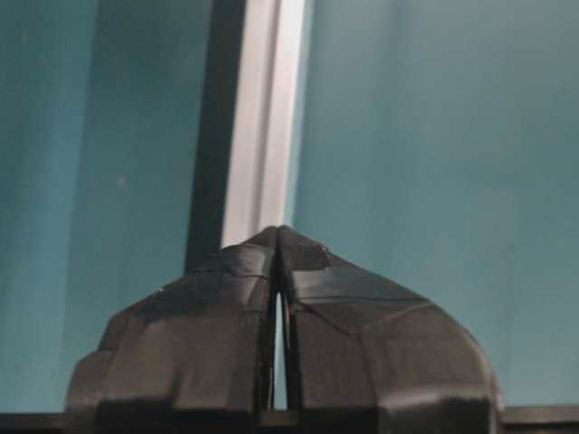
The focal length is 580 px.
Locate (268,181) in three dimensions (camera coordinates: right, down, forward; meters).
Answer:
(-0.006, -0.017, 0.308)

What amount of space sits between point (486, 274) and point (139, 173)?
22.4cm

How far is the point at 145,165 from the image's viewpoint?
34.8cm

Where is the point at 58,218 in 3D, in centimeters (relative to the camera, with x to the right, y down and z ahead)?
(-13.1, 0.3, 34.1)

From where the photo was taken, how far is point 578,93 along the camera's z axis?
0.373 m

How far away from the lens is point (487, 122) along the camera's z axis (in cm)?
37.3

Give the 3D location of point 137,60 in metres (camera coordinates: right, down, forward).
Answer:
(-0.088, -0.094, 0.353)

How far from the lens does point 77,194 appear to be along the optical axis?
0.343 metres

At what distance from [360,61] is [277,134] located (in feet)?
0.323

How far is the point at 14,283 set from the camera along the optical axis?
33.7 centimetres

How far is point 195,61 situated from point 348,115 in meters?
0.102

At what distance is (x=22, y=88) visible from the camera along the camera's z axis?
34.3 cm

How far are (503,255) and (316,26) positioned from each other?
0.189 metres

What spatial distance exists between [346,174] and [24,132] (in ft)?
0.652

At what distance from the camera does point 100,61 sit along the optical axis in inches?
13.81

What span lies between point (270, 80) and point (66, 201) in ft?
0.463

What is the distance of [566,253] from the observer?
36.5cm

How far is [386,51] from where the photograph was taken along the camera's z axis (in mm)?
374
